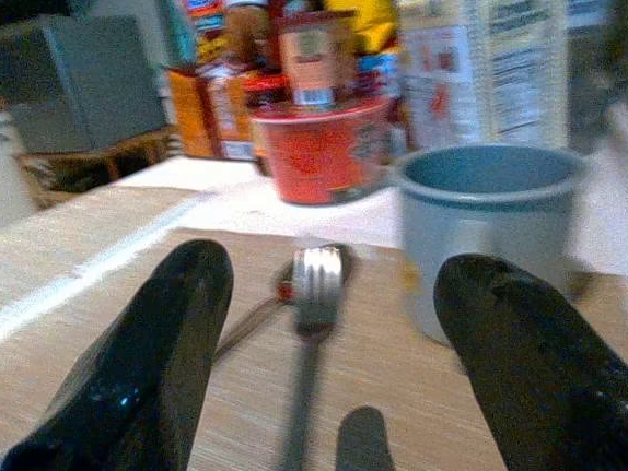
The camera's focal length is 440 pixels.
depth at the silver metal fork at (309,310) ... 9.4in
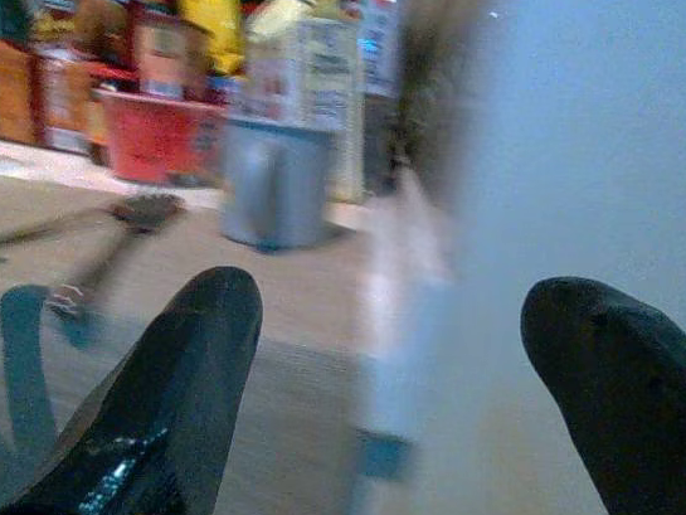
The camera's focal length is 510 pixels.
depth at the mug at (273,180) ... 12.3in
